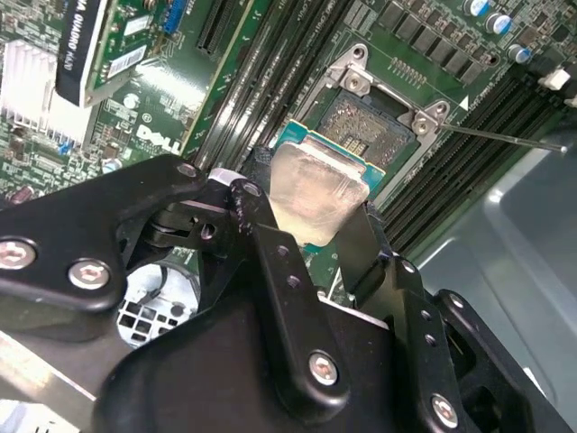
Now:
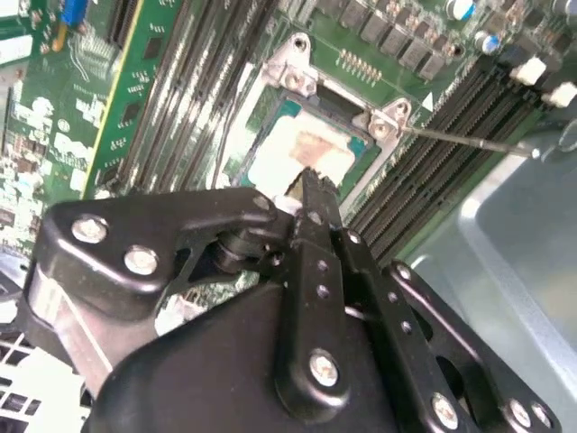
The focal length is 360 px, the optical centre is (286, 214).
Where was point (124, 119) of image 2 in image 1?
[209, 113]
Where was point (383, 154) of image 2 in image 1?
[422, 148]
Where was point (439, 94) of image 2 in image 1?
[474, 96]
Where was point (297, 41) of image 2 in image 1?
[357, 50]
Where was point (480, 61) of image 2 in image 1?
[512, 69]
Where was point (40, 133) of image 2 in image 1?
[125, 124]
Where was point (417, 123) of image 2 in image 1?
[454, 120]
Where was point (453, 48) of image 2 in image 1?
[490, 57]
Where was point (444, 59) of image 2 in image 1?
[481, 66]
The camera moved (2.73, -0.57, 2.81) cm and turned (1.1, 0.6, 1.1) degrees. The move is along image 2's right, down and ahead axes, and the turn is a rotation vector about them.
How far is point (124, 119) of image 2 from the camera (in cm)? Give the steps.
Match in image 1: (209, 113)
Lens distortion: small
With the camera's turn undone = (209, 113) rotated by (-1.1, -0.6, -1.1) degrees = (204, 122)
Parallax in x = 204 - 124 = 80 px
Pixels from centre = 204 - 286 = -82 px
Depth = (focal length * move right - pixels from centre * move ahead) / parallax = (360 * 2.73 - (-82) * 2.81) / 80 = (982.8 - (-230.42)) / 80 = 1213.22 / 80 = 15.2 cm
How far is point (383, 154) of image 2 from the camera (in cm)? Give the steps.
Match in image 1: (422, 148)
Lens distortion: small
With the camera's turn undone = (422, 148) rotated by (-1.1, -0.6, -1.1) degrees = (416, 153)
Parallax in x = 416 - 383 = 33 px
Pixels from centre = 416 - 286 = 130 px
Depth = (focal length * move right - pixels from centre * move ahead) / parallax = (360 * 2.73 - 130 * 2.81) / 33 = (982.8 - 365.3) / 33 = 617.5 / 33 = 18.7 cm
